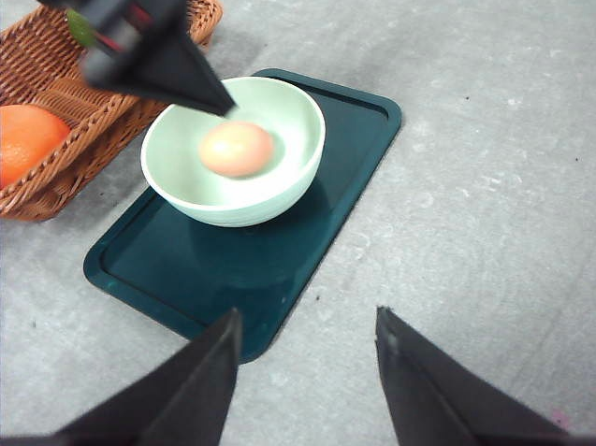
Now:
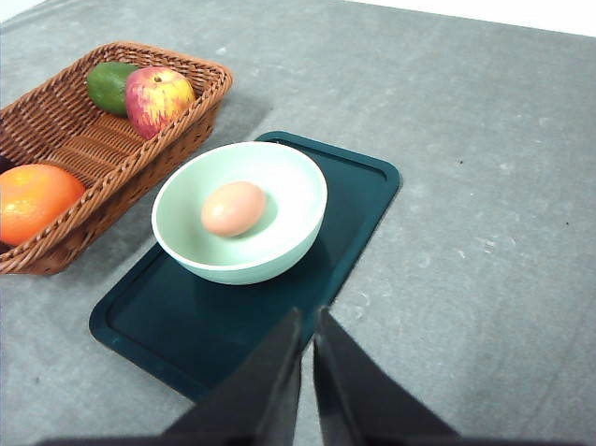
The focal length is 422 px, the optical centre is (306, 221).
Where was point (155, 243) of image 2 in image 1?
[148, 187]
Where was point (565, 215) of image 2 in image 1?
[575, 151]
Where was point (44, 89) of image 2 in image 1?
[22, 26]
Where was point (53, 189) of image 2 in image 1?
[36, 130]
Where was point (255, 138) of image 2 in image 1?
[250, 75]
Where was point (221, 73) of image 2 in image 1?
[210, 4]
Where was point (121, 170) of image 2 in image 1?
[106, 110]
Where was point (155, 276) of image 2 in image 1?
[150, 220]
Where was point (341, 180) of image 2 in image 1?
[340, 120]
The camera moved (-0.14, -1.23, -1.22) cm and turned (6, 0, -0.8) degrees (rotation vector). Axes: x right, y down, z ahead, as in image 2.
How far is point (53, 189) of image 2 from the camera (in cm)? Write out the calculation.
In image 1: (36, 130)
Lens distortion: small
Corrected for the turn = (36, 130) rotated by (-6, 0, 0.8) degrees = (42, 172)
Parallax in y = 172 − 189 = -17 px
Pixels from centre = 172 − 221 = -49 px
Depth = (focal length × move down − pixels from centre × move ahead) / parallax = (422 × (-1.23) − (-49) × (-1.22)) / (-17) = (-519.06 − 59.78) / (-17) = -578.84 / (-17) = 34.0 cm
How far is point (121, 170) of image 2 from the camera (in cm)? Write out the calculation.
In image 1: (106, 110)
Lens distortion: small
Corrected for the turn = (106, 110) rotated by (-6, 0, 0.8) degrees = (112, 153)
Parallax in y = 153 − 170 = -17 px
Pixels from centre = 153 − 221 = -68 px
Depth = (focal length × move down − pixels from centre × move ahead) / parallax = (422 × (-1.23) − (-68) × (-1.22)) / (-17) = (-519.06 − 82.96) / (-17) = -602.02 / (-17) = 35.4 cm
